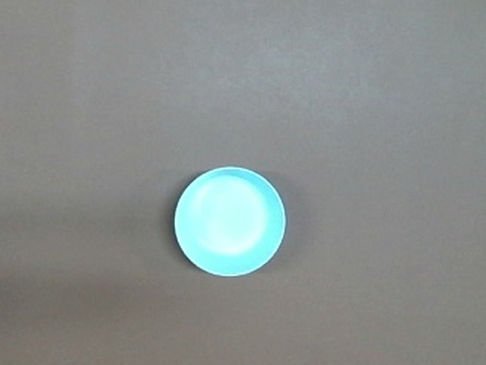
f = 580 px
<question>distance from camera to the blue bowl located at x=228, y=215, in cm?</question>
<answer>around 64.9 cm</answer>
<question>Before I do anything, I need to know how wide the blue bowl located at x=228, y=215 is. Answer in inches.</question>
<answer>around 4.8 in</answer>
